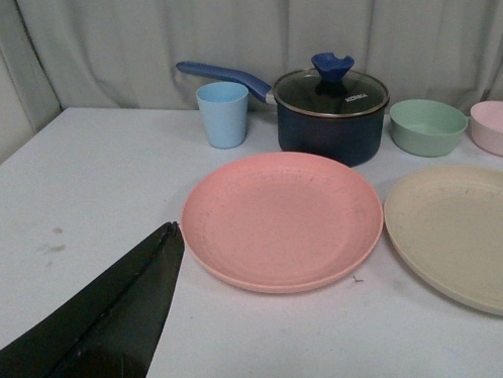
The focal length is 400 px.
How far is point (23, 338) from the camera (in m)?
0.064
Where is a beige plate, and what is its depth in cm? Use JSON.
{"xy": [454, 216], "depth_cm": 48.3}
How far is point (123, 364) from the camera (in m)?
0.076
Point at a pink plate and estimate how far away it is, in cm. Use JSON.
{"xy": [278, 221], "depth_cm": 47.5}
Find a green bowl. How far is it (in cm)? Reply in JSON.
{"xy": [424, 117], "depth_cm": 67.7}
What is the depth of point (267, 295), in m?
0.392
